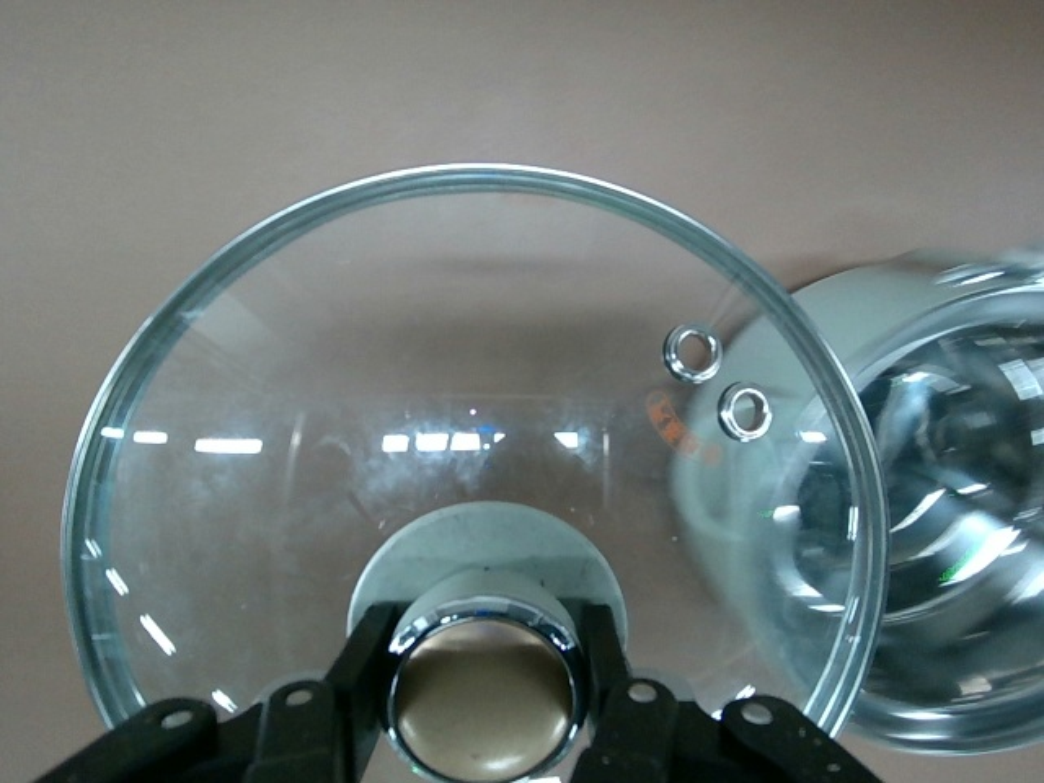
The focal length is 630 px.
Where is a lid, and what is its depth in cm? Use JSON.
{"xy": [426, 341], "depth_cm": 32.4}
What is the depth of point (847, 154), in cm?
38.2
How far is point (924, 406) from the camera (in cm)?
37.1
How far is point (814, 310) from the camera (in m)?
0.330
